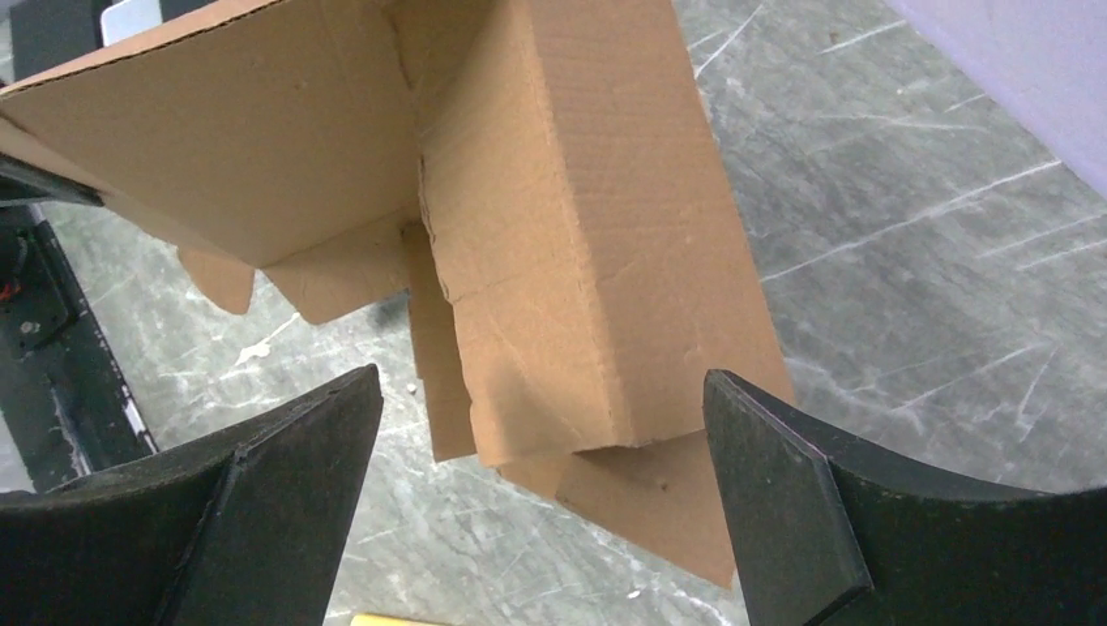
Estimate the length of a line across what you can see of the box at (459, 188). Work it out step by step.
Real span ~ 21.6 cm
Edges: (125, 40), (772, 327)
Apparent span = sqrt((772 - 125)**2 + (327 - 40)**2) = 708 px
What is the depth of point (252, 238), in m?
0.350
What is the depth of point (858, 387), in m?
0.396
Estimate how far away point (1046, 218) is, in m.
0.390
